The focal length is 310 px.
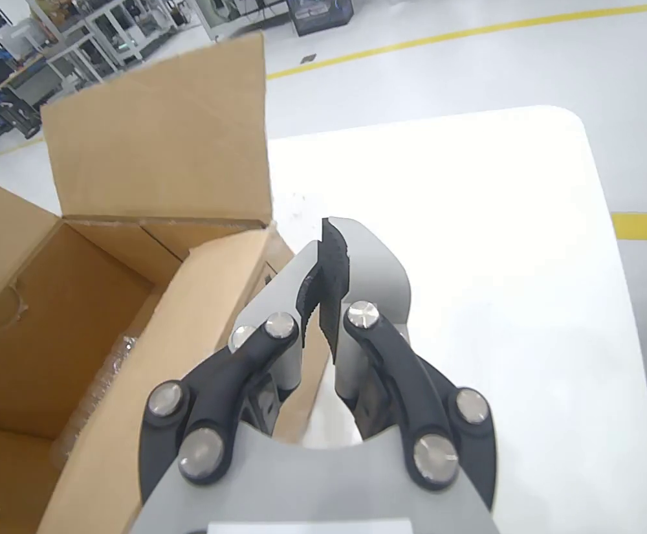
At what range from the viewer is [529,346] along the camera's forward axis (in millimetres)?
249

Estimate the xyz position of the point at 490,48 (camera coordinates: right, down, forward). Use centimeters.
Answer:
(91.5, -119.5, 154.3)

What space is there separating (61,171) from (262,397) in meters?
0.372

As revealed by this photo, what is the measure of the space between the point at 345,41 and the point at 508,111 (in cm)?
232.3

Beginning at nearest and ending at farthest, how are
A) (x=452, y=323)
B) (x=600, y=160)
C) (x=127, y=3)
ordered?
(x=452, y=323) < (x=600, y=160) < (x=127, y=3)

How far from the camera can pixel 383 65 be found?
181.6 cm

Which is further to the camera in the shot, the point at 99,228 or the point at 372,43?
the point at 372,43

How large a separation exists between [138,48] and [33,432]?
518.2 centimetres

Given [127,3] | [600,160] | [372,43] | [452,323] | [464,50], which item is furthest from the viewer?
[127,3]

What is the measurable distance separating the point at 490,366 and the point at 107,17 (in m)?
5.557

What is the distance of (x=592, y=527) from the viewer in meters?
0.177

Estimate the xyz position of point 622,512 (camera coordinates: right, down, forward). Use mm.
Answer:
(182, 152, 174)

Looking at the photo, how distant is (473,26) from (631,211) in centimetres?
157.2

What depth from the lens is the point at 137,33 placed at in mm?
3827

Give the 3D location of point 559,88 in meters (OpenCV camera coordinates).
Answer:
(1.032, -0.775, 1.220)

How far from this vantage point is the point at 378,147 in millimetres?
449

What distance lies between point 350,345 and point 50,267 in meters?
0.385

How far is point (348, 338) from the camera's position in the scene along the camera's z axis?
0.280ft

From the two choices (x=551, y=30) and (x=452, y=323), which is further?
(x=551, y=30)

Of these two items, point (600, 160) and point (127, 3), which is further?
point (127, 3)

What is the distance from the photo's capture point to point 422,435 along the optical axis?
64mm

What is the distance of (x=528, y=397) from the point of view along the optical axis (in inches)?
9.02

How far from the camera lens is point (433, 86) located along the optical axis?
153.3cm
